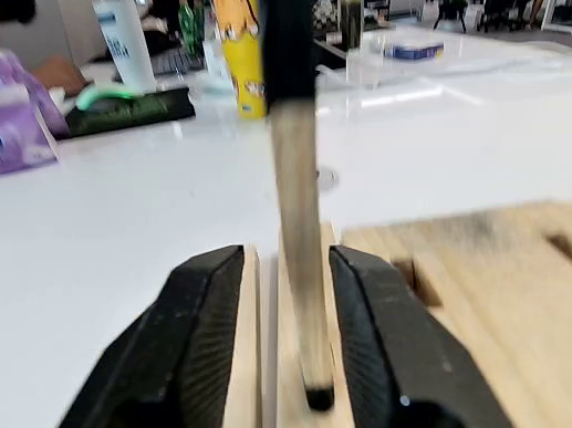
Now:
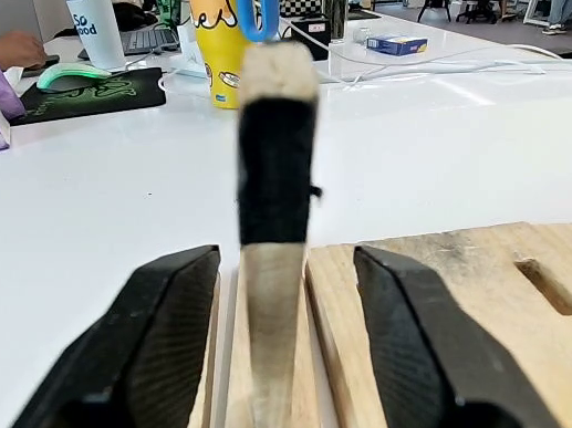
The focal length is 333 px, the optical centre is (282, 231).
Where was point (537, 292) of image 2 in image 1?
[566, 261]
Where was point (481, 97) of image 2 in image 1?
[502, 95]
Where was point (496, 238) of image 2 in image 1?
[523, 216]
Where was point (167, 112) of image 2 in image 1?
[197, 124]
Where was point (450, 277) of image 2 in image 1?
[479, 249]
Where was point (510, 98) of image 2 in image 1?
[531, 95]
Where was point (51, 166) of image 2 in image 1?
[96, 174]
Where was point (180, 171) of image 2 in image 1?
[214, 174]
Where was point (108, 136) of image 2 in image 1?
[145, 146]
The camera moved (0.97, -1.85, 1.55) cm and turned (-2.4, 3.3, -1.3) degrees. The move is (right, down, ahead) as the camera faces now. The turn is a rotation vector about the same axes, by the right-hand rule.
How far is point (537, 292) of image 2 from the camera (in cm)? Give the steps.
Match in image 1: (566, 261)
Lens distortion: small
With the camera's turn undone = (566, 261) rotated by (2.4, -3.3, 1.3) degrees = (533, 252)
Parallax in y = 252 - 292 = -40 px
Pixels from centre = 252 - 231 = 21 px
Depth = (focal length · move down - pixels from centre · move ahead) / parallax = (333 · (-1.85) - 21 · 1.55) / (-40) = (-616.05 - 32.55) / (-40) = -648.6 / (-40) = 16.2 cm
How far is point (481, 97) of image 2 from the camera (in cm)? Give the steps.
Match in image 1: (502, 95)
Lens distortion: small
With the camera's turn undone = (502, 95) rotated by (2.4, -3.3, 1.3) degrees = (482, 88)
Parallax in y = 88 - 97 = -9 px, too small to triangulate
Depth by eye ≈ 45.4 cm
